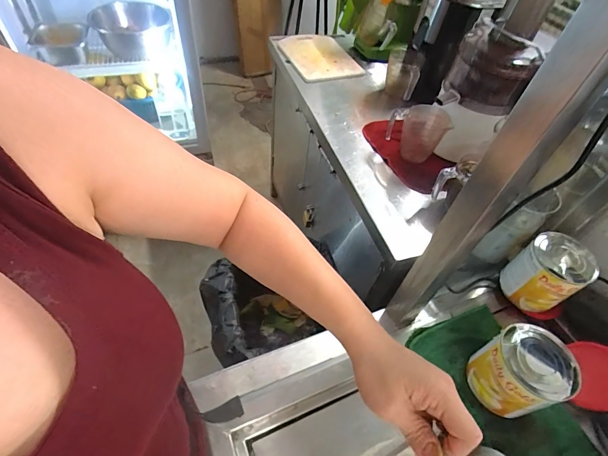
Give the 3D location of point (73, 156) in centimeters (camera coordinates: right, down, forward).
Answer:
(-13.1, -4.1, 19.3)

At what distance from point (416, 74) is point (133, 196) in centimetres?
93.0

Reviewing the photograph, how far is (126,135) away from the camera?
232 mm

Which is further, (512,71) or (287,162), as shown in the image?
(287,162)

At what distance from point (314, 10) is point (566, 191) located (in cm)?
251.1

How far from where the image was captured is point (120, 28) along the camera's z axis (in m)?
1.22

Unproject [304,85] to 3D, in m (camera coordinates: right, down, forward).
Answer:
(0.002, -0.440, 1.055)

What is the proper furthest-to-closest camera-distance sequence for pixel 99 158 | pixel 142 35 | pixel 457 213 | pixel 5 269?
pixel 142 35 → pixel 457 213 → pixel 99 158 → pixel 5 269

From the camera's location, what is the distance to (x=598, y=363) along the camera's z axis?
0.52m

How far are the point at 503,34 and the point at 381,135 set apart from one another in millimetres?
336

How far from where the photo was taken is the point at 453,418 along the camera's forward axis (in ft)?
0.80

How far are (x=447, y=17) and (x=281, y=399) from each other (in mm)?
952

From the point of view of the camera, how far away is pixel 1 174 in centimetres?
16.3

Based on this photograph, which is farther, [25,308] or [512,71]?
[512,71]

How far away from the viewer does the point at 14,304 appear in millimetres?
172

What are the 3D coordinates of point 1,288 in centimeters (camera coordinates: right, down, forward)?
(-14.9, 3.0, 16.8)

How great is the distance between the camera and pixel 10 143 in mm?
168

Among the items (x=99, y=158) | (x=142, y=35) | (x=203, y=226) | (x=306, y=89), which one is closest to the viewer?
(x=99, y=158)

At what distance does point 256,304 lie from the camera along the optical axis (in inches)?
49.13

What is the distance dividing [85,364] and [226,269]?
2.819 ft

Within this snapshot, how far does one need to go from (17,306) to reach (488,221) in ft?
1.35

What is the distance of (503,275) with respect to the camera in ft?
2.08

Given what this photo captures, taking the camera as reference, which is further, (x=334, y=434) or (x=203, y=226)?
(x=334, y=434)
